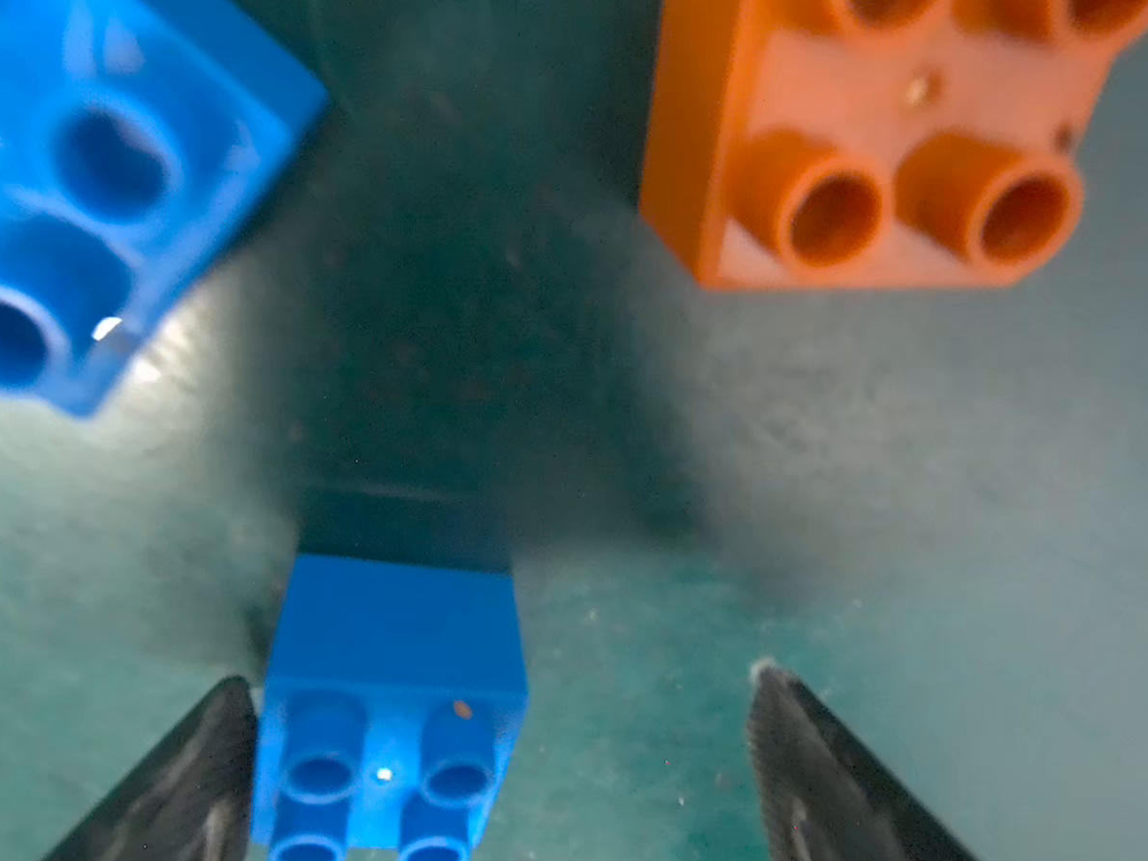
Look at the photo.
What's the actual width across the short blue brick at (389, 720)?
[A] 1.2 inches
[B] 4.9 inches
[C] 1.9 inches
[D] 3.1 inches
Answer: [A]
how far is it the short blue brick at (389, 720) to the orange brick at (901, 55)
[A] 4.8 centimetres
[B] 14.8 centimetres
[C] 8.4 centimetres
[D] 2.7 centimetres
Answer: [C]
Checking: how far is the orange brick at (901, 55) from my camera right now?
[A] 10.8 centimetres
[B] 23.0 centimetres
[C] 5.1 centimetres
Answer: [C]
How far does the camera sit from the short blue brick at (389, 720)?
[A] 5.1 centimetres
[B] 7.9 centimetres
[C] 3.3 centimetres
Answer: [B]
